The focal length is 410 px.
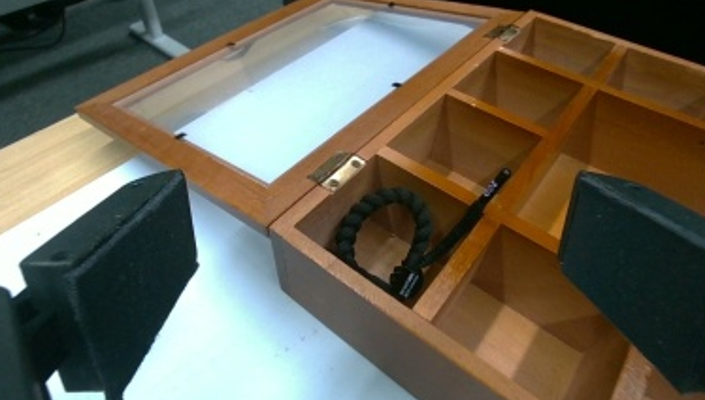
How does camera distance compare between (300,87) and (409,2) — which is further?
(409,2)

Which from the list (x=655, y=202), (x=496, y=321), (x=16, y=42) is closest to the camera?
(x=655, y=202)

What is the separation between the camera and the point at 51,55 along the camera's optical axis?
5.035 feet

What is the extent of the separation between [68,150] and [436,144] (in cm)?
25.5

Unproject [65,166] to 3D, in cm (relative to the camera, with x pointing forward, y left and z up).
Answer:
(27.5, 19.6, 2.2)

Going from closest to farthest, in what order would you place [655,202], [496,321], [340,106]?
[655,202] < [496,321] < [340,106]

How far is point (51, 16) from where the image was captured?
1655mm

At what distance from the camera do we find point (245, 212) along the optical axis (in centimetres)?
17.4

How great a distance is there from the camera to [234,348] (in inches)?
7.17

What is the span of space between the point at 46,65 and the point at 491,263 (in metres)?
1.841

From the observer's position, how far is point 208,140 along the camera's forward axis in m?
0.271

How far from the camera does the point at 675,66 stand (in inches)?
10.31

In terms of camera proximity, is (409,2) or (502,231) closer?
(502,231)

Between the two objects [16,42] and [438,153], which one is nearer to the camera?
[438,153]

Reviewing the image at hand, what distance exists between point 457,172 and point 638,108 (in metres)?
0.104

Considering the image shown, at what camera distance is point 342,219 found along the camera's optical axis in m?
0.194

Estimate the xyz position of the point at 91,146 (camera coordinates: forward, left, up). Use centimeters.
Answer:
(29.0, 18.7, 3.8)

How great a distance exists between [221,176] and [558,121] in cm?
17.4

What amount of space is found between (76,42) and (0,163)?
1.684 meters

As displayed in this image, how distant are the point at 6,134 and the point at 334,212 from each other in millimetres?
1505

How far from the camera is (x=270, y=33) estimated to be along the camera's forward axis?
13.61 inches

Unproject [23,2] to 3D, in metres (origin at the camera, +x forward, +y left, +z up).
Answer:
(1.288, 1.044, 0.625)

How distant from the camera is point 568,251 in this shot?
0.085m
